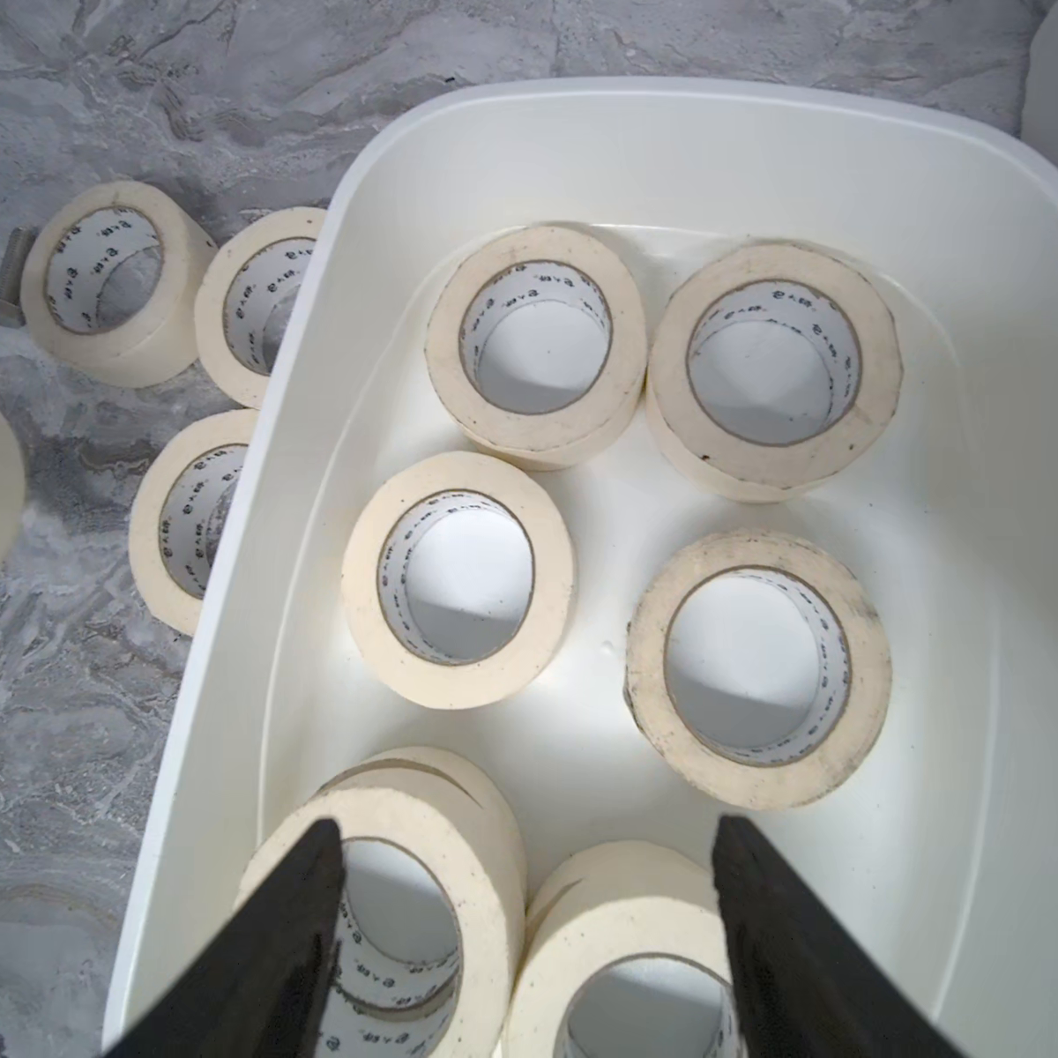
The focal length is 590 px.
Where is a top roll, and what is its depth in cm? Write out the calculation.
Pixel: (117, 218)
Endpoints: (98, 379), (133, 182)
Size in the image = sqrt((133 - 98)^2 + (379 - 182)^2) = 200 px
Real size: about 12.5 cm
Distance from the camera = focal length * real size / size in the image = 590 * 12.5 / 200 = 36.9 cm
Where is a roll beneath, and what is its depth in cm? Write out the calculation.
Pixel: (787, 773)
Endpoints: (683, 776), (835, 560)
Size in the image = sqrt((835 - 683)^2 + (776 - 560)^2) = 264 px
Real size: about 11.3 cm
Distance from the camera = focal length * real size / size in the image = 590 * 11.3 / 264 = 25.3 cm
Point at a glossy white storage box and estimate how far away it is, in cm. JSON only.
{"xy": [952, 853], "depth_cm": 24.7}
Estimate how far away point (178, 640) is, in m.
0.338
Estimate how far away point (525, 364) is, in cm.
35.0
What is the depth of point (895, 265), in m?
0.300
